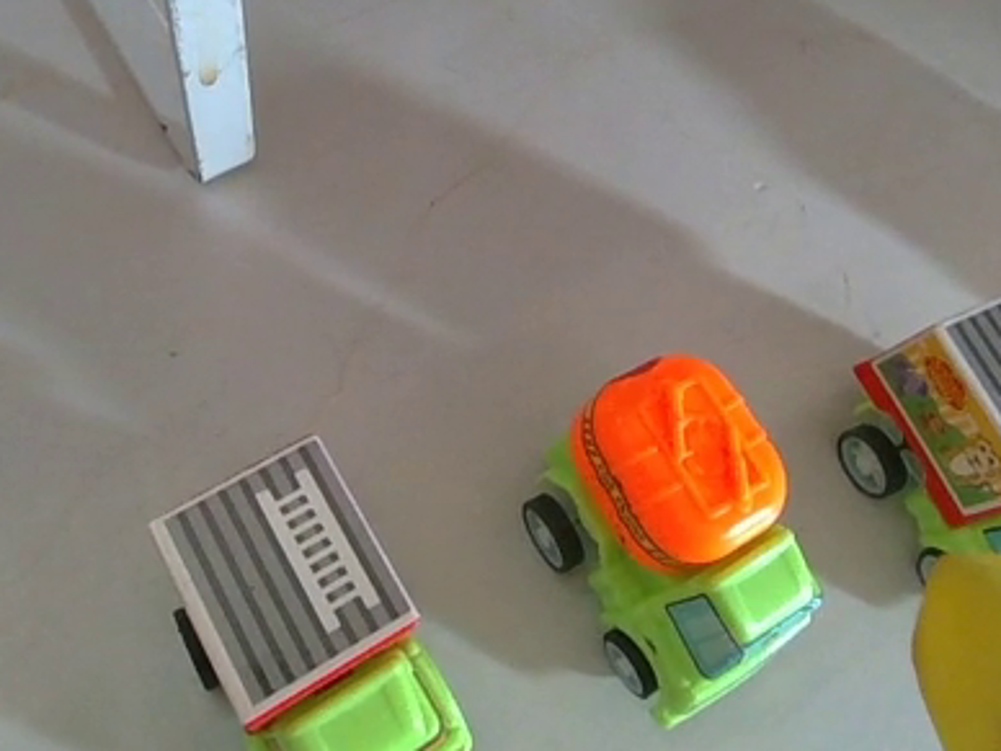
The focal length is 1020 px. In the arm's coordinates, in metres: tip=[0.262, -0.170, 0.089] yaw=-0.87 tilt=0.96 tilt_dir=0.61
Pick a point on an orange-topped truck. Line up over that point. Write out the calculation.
Orange-topped truck: pixel (666, 473)
Going straight down, the gripper lands at: (368, 660)
Error right in the image ≈ 0.042 m
Error up in the image ≈ 0.025 m
Image right, in the arm's axes = (cos(yaw), sin(yaw)) = (cos(-0.87), sin(-0.87)) = (0.645, -0.764)
Image up, in the arm's axes = (-sin(yaw), cos(yaw)) = (0.764, 0.645)
Move = error right × image right + error up × image up = 0.042 × (0.645, -0.764) + 0.025 × (0.764, 0.645) = (0.046, -0.016) m
Target = tip + move = (0.262, -0.170) + (0.046, -0.016) = (0.308, -0.186) m
Length of the move = √(0.046² + (-0.016)²) = 0.049 m
Lined up before the move (within 0.02 m)? 0.049 ≥ 0.02, so no
